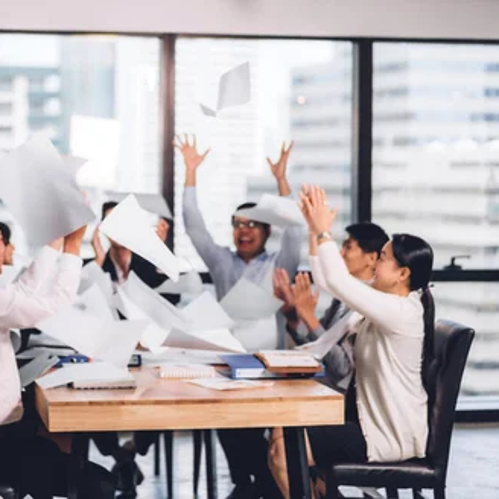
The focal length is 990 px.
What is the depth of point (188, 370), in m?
3.156
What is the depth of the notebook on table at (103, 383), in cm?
282.8
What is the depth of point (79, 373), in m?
2.830
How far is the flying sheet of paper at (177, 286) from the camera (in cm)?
425.0
